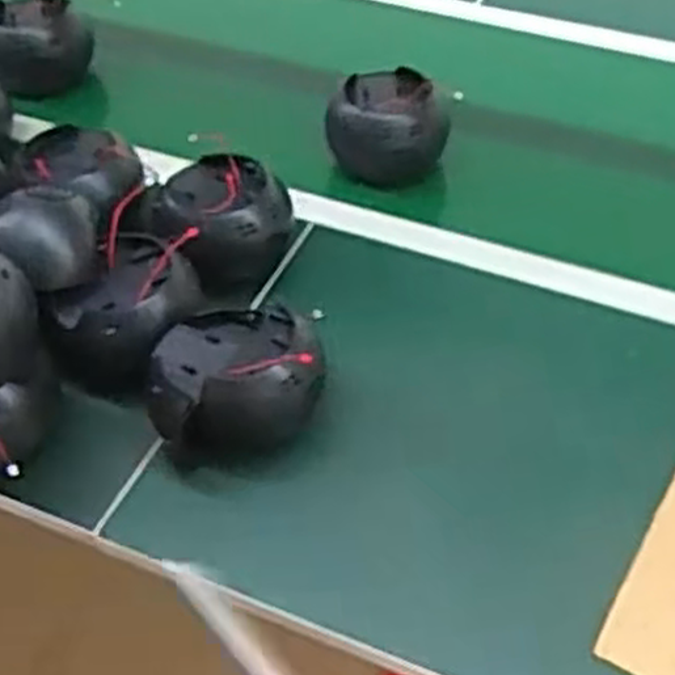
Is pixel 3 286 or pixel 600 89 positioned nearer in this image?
pixel 3 286

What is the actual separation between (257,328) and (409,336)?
0.170 m

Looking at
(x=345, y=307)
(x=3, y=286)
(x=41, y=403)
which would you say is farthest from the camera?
(x=345, y=307)

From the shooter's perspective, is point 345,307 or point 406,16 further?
point 406,16

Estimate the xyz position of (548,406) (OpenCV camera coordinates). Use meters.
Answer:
(0.189, 0.061, 0.901)

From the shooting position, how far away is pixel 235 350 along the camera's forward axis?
0.832 meters

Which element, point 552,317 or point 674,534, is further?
point 552,317

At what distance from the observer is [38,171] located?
986 mm

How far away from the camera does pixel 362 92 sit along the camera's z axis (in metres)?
1.086

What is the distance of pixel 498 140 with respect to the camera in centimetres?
106.7

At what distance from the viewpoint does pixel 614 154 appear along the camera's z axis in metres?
1.072

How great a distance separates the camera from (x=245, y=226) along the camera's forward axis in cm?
93.4

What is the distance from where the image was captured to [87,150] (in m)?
1.008

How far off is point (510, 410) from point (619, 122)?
54.0cm

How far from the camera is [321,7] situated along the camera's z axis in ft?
4.394

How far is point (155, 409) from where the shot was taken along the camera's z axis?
81.7 centimetres

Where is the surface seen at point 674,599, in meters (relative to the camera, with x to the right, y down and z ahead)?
(0.245, 0.190, 0.740)

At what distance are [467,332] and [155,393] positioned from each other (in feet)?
0.982

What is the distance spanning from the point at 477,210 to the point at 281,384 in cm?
39.7

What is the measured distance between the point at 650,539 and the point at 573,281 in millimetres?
290

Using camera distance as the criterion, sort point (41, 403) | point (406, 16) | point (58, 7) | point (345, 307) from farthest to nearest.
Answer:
point (406, 16) > point (58, 7) > point (345, 307) > point (41, 403)

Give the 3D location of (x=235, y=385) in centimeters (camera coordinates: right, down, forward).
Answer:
(-8.1, 3.8, 81.3)

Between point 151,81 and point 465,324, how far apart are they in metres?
0.566
